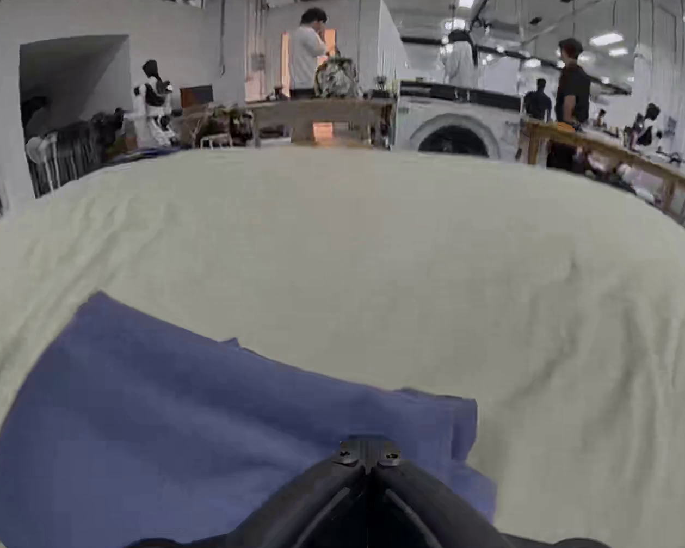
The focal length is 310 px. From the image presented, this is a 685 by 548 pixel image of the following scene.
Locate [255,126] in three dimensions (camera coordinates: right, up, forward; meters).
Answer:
(-0.533, 0.901, 1.721)

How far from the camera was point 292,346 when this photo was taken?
0.201 metres

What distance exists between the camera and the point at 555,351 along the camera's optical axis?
0.601ft

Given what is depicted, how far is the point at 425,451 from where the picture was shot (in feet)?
0.489

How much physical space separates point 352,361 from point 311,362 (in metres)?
0.026

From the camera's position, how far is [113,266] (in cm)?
29.7

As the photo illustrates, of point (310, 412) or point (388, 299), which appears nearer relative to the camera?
point (310, 412)

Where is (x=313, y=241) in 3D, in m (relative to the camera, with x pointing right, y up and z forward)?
(-0.031, 0.035, 0.332)

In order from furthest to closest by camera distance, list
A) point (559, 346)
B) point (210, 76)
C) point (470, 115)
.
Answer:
point (210, 76) > point (470, 115) > point (559, 346)

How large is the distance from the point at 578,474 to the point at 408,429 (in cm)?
10.1

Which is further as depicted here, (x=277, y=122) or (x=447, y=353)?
(x=277, y=122)

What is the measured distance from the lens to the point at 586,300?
0.233m

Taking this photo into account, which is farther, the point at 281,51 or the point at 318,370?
the point at 281,51

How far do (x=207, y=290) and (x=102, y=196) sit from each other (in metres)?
0.538

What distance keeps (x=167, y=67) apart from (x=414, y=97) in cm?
517.8

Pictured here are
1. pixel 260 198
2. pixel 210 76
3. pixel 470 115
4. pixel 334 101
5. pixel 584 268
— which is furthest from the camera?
pixel 210 76

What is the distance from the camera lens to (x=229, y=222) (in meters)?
0.383

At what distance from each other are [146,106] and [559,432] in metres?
4.358

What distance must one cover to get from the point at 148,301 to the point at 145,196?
0.385 metres

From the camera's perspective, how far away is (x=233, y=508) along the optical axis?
14.1 cm

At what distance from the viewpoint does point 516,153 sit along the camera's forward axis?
1277mm

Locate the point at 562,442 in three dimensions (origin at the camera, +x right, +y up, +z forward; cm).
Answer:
(12.1, -9.1, 12.4)

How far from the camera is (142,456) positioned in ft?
0.525
